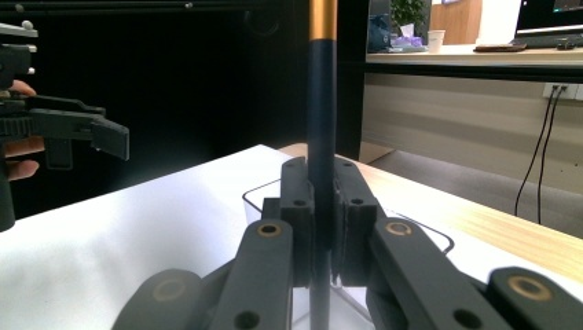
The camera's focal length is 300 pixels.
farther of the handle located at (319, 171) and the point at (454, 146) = the point at (454, 146)
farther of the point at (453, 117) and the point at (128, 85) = the point at (453, 117)
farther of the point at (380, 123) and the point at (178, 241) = the point at (380, 123)
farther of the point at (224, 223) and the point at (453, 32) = the point at (453, 32)
